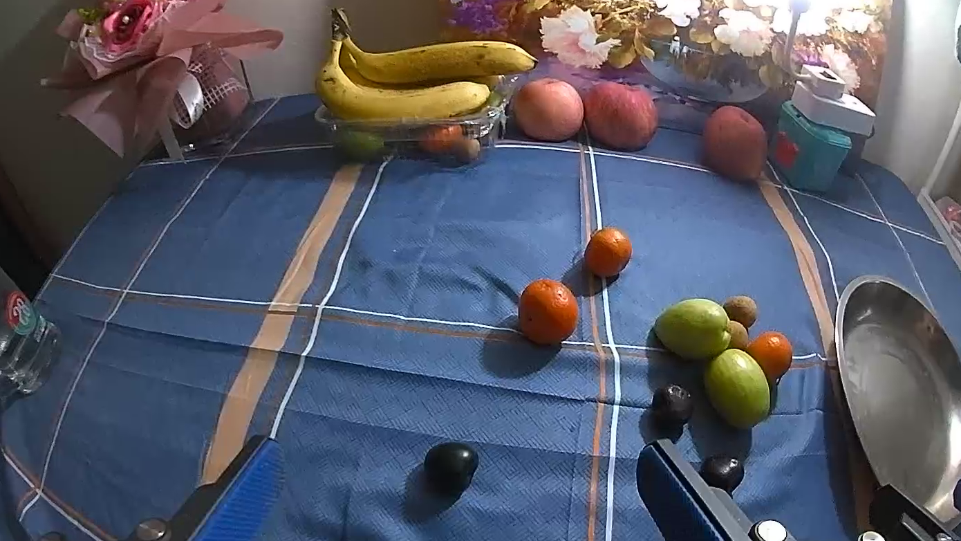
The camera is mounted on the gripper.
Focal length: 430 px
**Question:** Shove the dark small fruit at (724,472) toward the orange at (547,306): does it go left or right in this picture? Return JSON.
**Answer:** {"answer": "left"}

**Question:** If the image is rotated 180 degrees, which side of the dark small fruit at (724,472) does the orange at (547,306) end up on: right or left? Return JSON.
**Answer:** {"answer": "right"}

